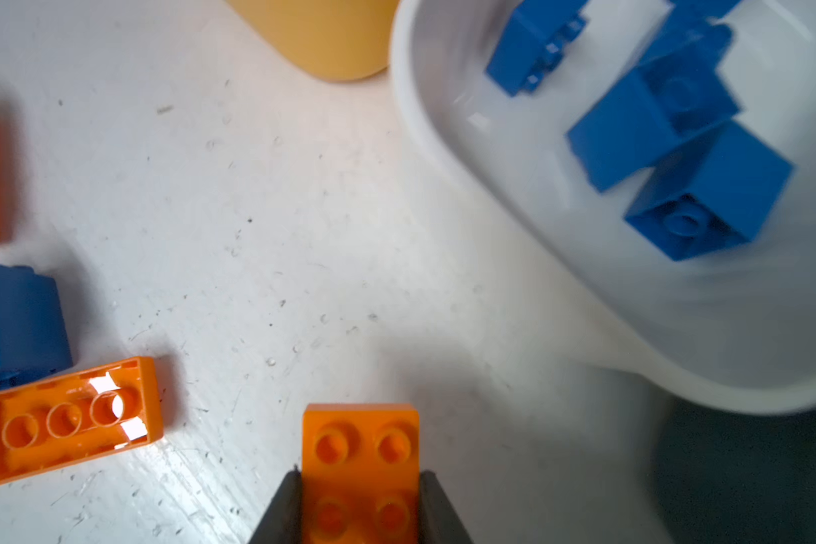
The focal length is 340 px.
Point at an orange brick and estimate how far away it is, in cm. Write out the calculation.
Location: (66, 420)
Edge pixels: (51, 379), (73, 463)
Size in pixels = sqrt((73 - 51)**2 + (463 - 379)**2) = 87 px
Real size ~ 3.2 cm
Distance = focal length * real size / size in pixels = 340 * 3.2 / 87 = 12.5 cm
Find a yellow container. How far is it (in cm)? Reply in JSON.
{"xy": [333, 36], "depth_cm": 13.3}
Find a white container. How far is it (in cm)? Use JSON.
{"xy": [727, 324], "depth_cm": 12.3}
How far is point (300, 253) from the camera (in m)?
0.155
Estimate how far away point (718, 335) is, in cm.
12.1
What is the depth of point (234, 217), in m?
0.156
